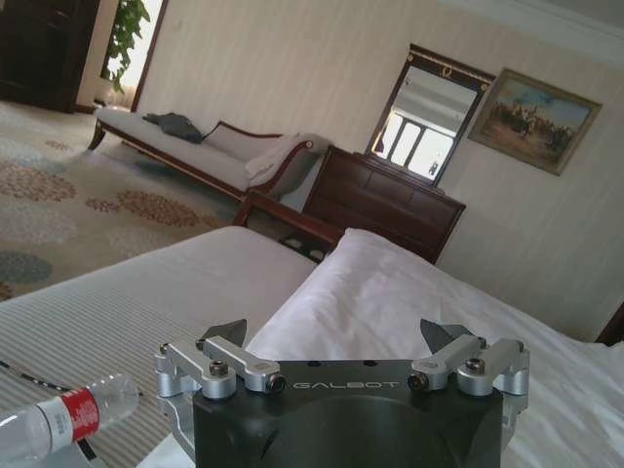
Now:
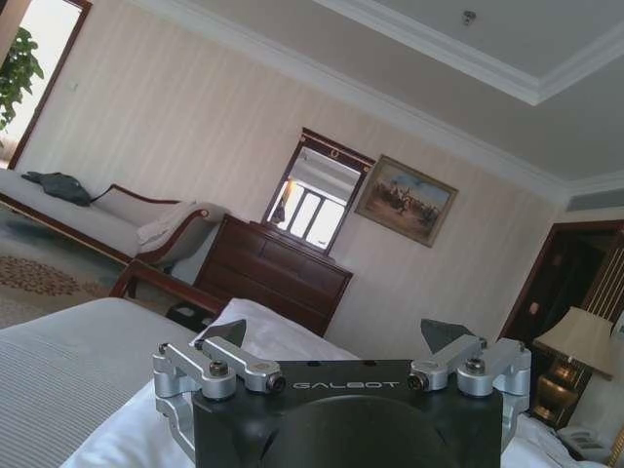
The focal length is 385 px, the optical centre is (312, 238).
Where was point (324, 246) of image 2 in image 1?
[432, 176]
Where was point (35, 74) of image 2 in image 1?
[143, 18]
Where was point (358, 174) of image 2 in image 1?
[473, 93]
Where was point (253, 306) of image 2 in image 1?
[371, 236]
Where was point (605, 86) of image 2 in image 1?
out of view
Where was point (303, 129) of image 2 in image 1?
[411, 45]
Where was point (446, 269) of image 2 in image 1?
[576, 200]
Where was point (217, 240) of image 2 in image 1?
[322, 172]
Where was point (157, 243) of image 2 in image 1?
[265, 176]
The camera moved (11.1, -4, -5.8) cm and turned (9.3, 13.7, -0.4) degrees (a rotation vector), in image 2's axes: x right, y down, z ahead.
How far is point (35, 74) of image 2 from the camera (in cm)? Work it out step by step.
Match in image 1: (143, 18)
Lens distortion: small
Corrected for the turn = (143, 18) rotated by (-9.3, -13.7, 0.4) degrees = (40, 69)
Parallax in x = 40 - 35 = 5 px, too small to triangulate
Depth ≈ 381.9 cm
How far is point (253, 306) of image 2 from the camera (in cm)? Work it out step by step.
Match in image 1: (371, 236)
Lens distortion: small
Corrected for the turn = (371, 236) rotated by (-9.3, -13.7, 0.4) degrees = (278, 299)
Parallax in x = 278 - 253 = 25 px
Pixels from centre = 278 - 312 = -34 px
Depth = (focal length · move right - pixels from centre · move ahead) / parallax = (385 · 11.1 - (-34) · (-5.8)) / 25 = (4273.5 - 197.2) / 25 = 4076.3 / 25 = 163.1 cm
